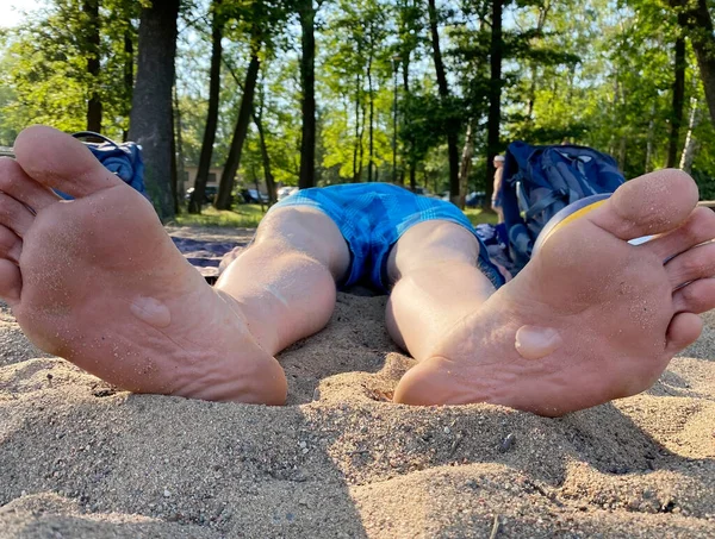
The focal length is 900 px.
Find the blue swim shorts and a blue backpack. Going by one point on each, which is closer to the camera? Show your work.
Blue swim shorts: pixel (381, 224), depth: about 209.2 cm
Blue backpack: pixel (548, 188), depth: about 236.6 cm
Depths: 209.2 < 236.6
Closer: blue swim shorts
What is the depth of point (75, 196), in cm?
139.1
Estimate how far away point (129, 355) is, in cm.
145.5
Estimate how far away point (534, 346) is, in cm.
142.1
